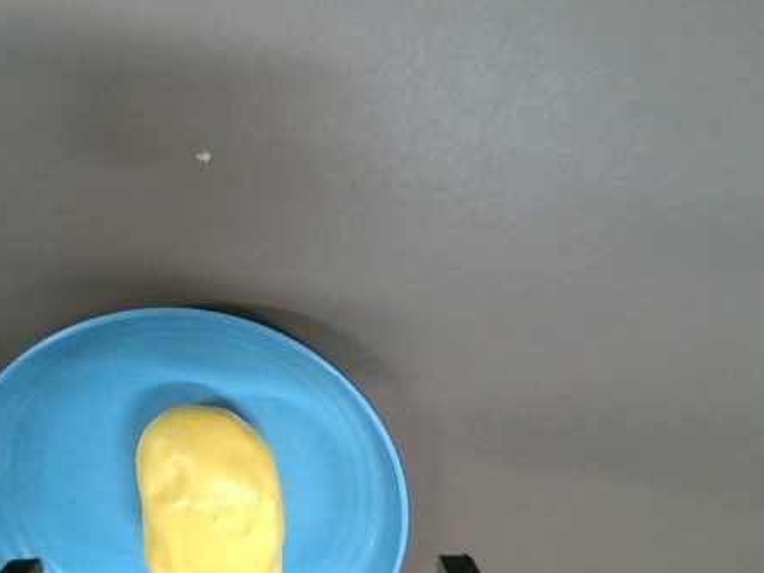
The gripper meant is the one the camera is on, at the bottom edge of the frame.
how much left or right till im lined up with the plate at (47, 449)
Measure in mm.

96mm to the left.

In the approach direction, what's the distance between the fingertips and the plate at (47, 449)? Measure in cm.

13.7cm.

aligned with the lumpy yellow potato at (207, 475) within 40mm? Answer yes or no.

Yes.

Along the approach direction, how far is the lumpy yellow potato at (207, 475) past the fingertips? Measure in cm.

9.2cm.

